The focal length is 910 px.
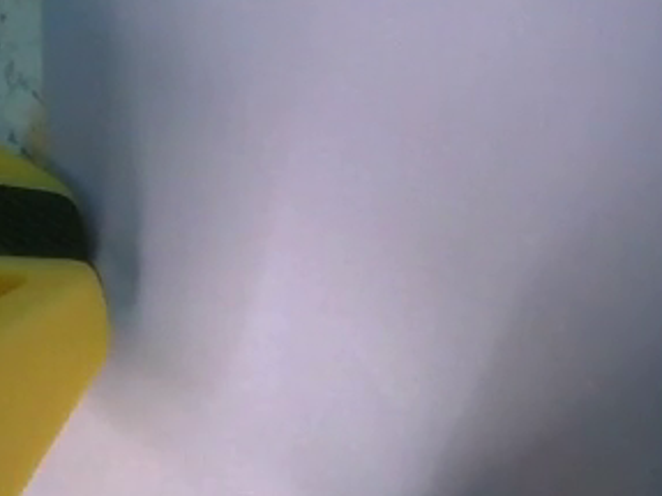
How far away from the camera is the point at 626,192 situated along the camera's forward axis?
0.079 m

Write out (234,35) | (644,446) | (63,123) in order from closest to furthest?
(644,446) < (234,35) < (63,123)

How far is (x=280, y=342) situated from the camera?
110 millimetres

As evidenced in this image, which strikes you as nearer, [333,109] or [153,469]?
[333,109]

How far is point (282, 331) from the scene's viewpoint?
0.360ft

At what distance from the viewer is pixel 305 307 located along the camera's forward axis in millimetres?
106

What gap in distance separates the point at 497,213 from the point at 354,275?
0.065 ft

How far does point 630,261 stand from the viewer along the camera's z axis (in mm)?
80

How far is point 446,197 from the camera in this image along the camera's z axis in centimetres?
9.1

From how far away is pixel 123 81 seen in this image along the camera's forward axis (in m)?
0.120

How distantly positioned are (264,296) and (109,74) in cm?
3.8

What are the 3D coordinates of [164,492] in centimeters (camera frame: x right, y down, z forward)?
(-2.5, 3.6, 13.3)

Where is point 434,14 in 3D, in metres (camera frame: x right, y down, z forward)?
(0.010, -0.022, 0.087)

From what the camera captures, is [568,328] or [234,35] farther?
[234,35]

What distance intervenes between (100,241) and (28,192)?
0.012 metres

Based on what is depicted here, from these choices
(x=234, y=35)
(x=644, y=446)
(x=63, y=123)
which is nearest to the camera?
(x=644, y=446)

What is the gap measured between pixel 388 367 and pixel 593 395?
2.4 cm

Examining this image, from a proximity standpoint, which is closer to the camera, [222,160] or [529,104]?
[529,104]

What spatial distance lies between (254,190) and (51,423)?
39 mm

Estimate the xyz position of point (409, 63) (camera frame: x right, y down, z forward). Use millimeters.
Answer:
(8, -18, 90)

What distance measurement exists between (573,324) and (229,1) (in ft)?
0.175

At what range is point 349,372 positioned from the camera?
0.341ft

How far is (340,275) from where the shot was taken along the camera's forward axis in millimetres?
102
